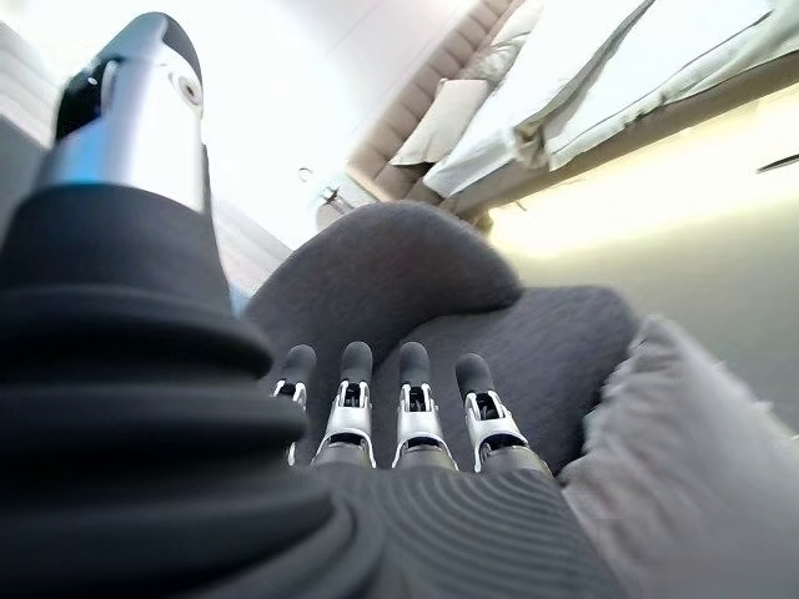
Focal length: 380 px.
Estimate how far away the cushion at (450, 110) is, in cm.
233.2
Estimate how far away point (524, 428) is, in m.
0.542
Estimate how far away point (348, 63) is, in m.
2.403
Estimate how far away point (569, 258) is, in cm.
142.9
